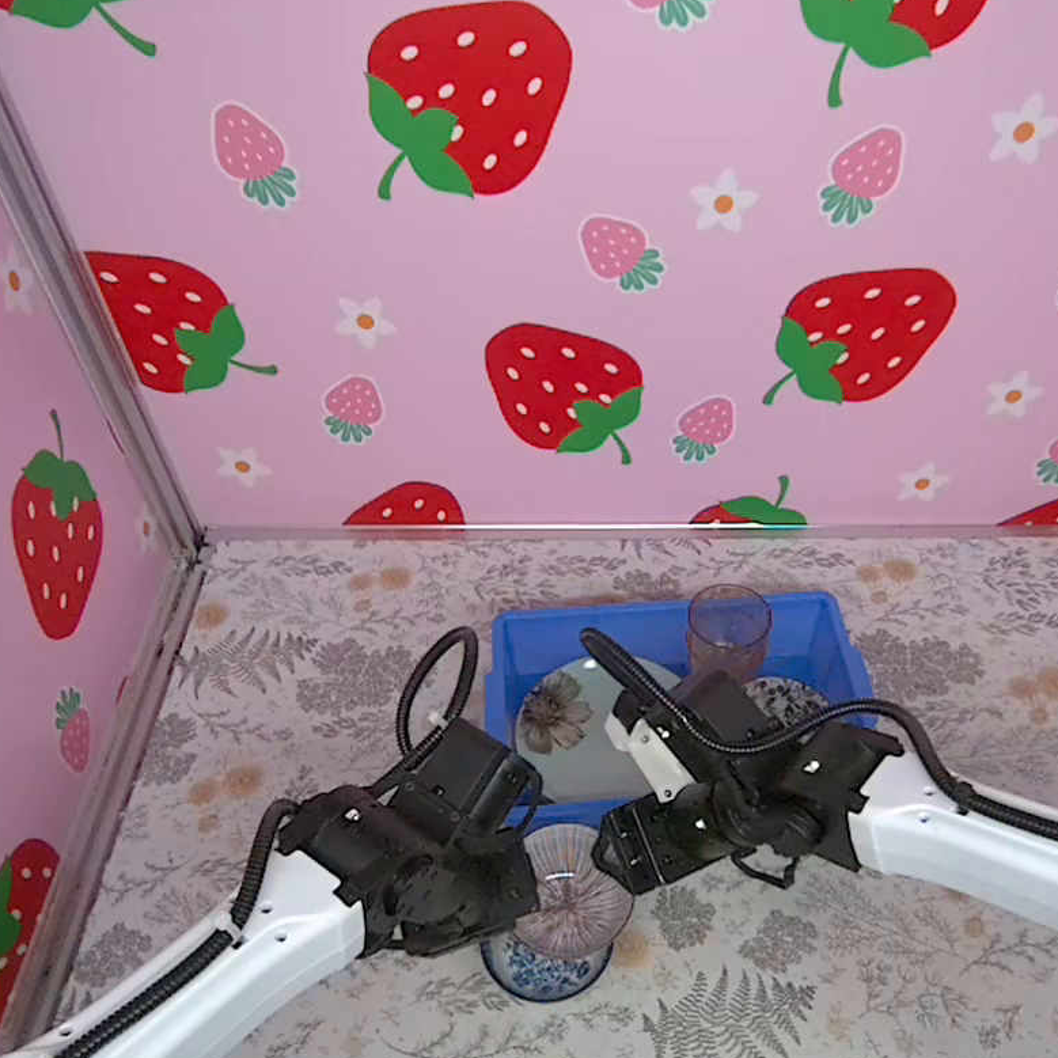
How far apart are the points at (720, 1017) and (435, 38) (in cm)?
88.1
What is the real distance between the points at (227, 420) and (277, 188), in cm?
30.0
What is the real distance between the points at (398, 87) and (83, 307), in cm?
39.4
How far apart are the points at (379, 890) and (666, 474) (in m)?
0.77
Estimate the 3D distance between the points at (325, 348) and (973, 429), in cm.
74.6
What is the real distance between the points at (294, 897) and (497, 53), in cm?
72.6
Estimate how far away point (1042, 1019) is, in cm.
86.9
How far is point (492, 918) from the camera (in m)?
0.71
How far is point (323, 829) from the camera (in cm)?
55.7
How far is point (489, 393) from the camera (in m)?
1.12
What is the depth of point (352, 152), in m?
0.92
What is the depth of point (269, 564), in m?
1.21
